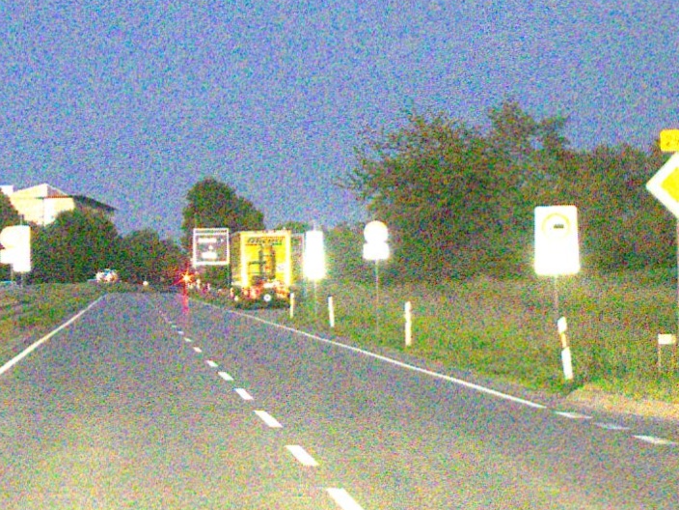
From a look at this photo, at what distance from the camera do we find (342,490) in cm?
2389

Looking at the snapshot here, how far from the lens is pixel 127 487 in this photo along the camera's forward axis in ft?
77.8

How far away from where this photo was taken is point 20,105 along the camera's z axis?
3058 centimetres

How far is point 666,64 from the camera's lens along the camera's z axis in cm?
4151

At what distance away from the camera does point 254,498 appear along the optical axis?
22777mm

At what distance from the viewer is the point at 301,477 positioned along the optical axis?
24904 millimetres

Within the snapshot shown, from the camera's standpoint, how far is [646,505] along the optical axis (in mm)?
22874

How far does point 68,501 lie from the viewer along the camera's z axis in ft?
72.8
